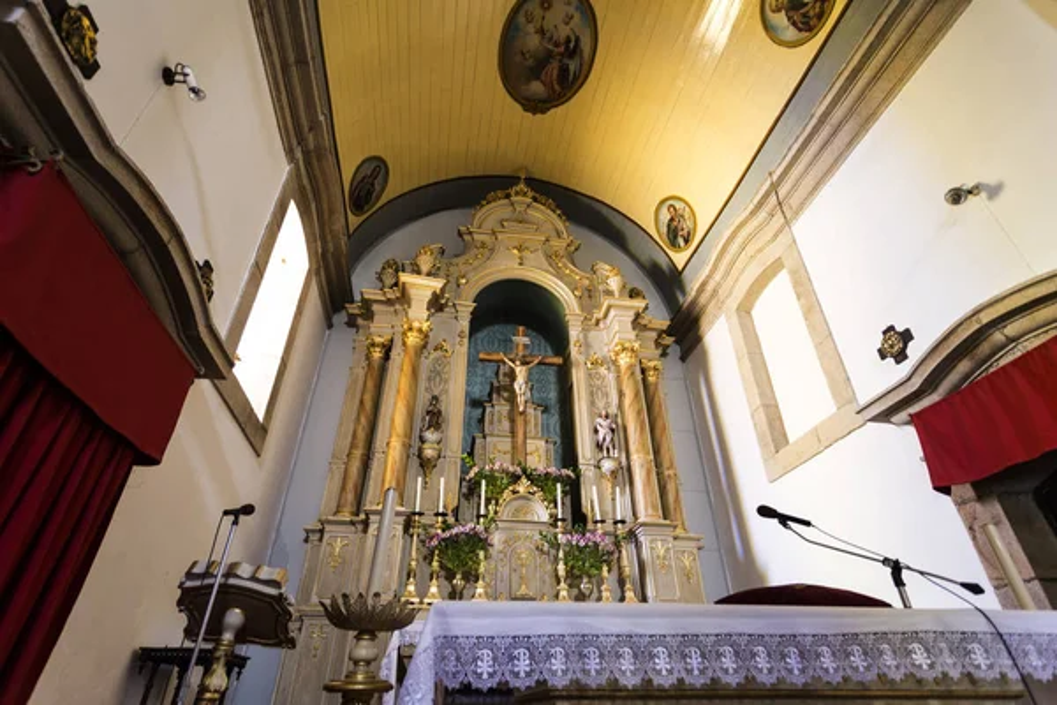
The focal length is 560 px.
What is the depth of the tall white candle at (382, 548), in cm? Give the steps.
Edge pixels: (391, 487), (373, 596)
Real size across the view ≈ 33.7 cm
Size in the image = √((391 - 373)² + (596 - 487)²) = 110 px
Depth = focal length · real size / size in the image = 560 · 33.7 / 110 = 171.6 cm
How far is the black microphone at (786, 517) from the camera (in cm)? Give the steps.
Edge pixels: (757, 506), (811, 526)
Real size across the view ≈ 29.8 cm
Size in the image = √((811 - 757)² + (526 - 506)²) = 58 px
Depth = focal length · real size / size in the image = 560 · 29.8 / 58 = 287.7 cm
